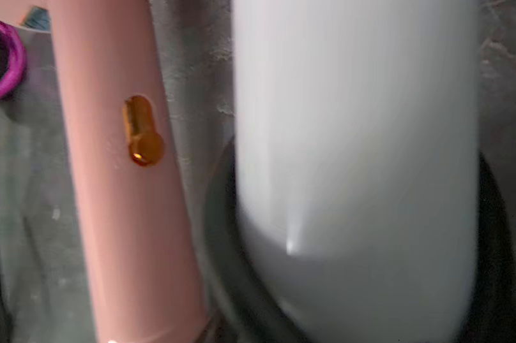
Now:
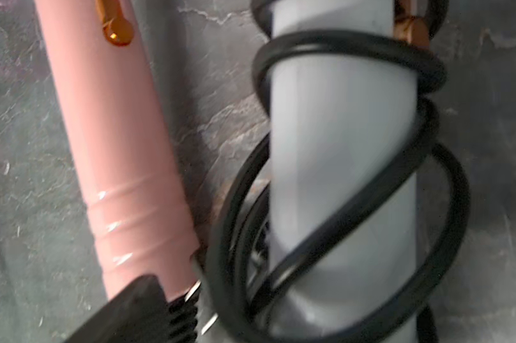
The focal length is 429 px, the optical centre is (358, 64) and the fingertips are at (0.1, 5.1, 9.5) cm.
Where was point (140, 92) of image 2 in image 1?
[166, 221]
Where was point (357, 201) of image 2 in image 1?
out of view
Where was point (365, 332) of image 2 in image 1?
out of view
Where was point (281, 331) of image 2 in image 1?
out of view
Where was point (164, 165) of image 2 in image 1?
[185, 311]
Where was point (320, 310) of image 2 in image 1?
out of view
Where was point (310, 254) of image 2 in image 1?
out of view
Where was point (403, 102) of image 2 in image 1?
out of view
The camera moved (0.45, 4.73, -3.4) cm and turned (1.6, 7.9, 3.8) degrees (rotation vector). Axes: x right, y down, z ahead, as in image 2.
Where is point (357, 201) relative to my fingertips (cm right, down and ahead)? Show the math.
In image 1: out of view, so can't triangulate
Estimated depth ≈ 8.3 cm
Right of the camera = (x - centre x) * depth / focal length = (357 - 358) * 8.3 / 429 = 0.0 cm
Down from the camera = (y - centre y) * depth / focal length = (201 - 64) * 8.3 / 429 = 2.7 cm
From the fingertips = (right, down, depth) - fingertips = (0.0, 2.7, 8.3) - (0.1, 5.1, 9.5) = (-0.1, -2.4, -1.2) cm
Between the fingers? no
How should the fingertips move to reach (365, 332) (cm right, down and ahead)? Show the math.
In image 1: out of view, so can't triangulate
Estimated depth ≈ 8.0 cm
Right of the camera ≈ 0.1 cm
Down from the camera ≈ 4.7 cm
From the fingertips = (right, down, depth) - fingertips = (0.1, 4.7, 8.0) - (0.1, 5.1, 9.5) = (0.0, -0.4, -1.5) cm
Between the fingers? maybe
